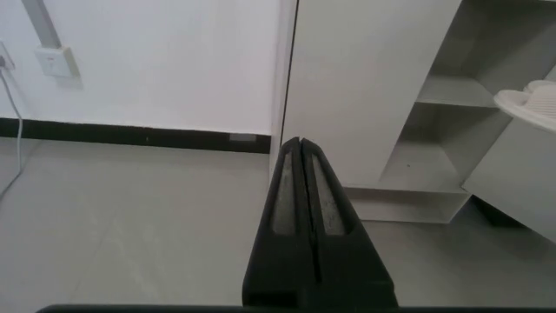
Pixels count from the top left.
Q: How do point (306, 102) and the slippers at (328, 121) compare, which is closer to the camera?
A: No slippers visible.
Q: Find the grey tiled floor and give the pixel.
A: (130, 227)
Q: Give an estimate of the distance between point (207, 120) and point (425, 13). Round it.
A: 63 centimetres.
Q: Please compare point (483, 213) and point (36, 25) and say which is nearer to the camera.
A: Point (36, 25).
